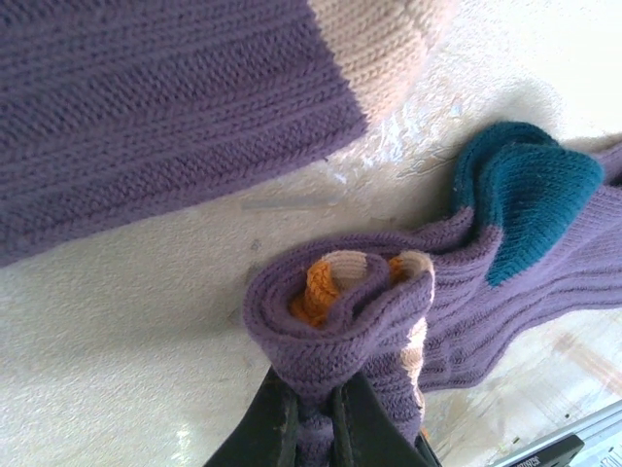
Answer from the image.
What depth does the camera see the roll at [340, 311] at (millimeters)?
77mm from the camera.
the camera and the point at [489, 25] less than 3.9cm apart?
no
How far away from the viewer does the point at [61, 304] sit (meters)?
Around 0.075m.
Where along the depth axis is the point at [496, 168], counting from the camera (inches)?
I'd say 3.8in.
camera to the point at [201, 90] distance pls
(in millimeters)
It's 54mm away.
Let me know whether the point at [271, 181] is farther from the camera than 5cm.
yes
